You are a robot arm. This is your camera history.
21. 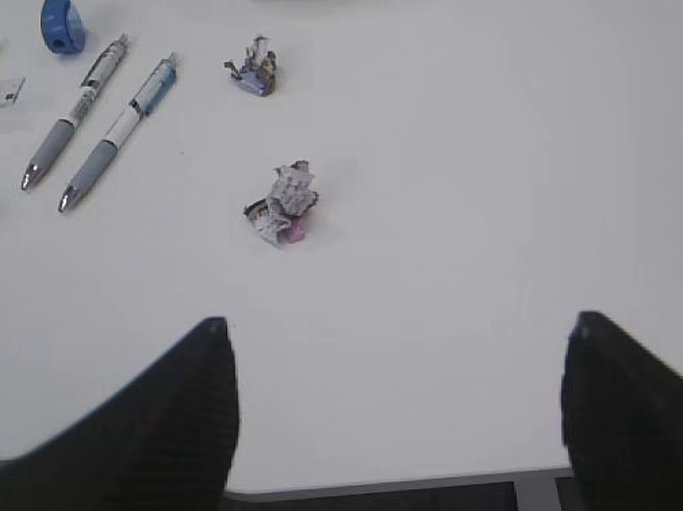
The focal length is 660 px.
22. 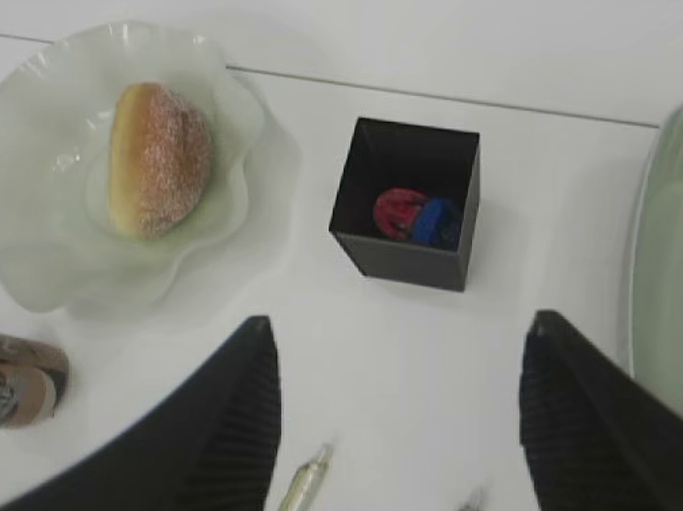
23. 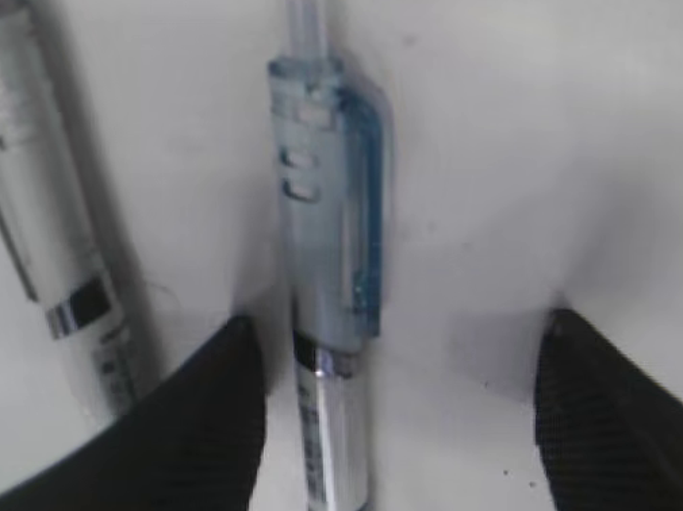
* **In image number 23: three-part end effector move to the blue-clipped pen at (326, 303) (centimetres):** left: 1.1, up: 1.4, back: 1.0
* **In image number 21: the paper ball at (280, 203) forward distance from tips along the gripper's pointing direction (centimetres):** 24.8
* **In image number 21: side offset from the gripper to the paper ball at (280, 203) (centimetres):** left: 6.3
